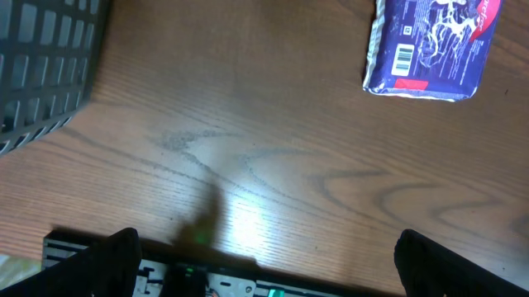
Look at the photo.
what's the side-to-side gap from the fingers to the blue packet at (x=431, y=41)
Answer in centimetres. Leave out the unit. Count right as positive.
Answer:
18.6
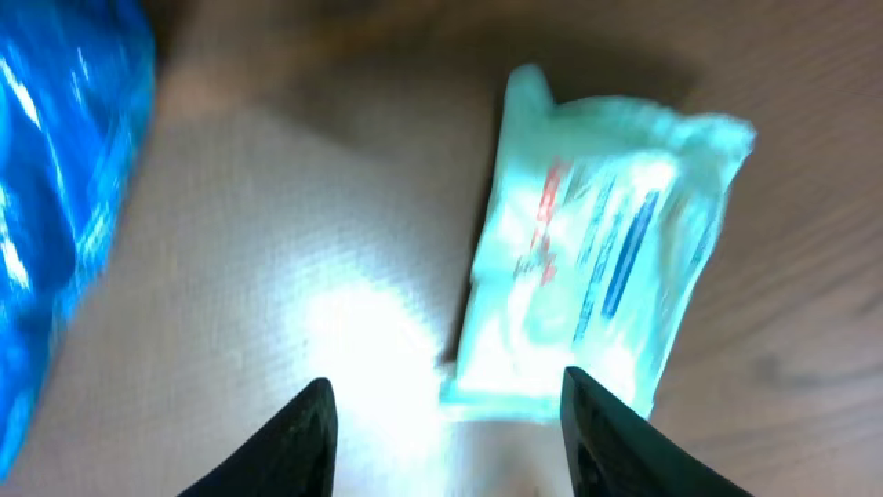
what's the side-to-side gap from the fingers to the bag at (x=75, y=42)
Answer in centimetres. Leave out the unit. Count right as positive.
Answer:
-9.1
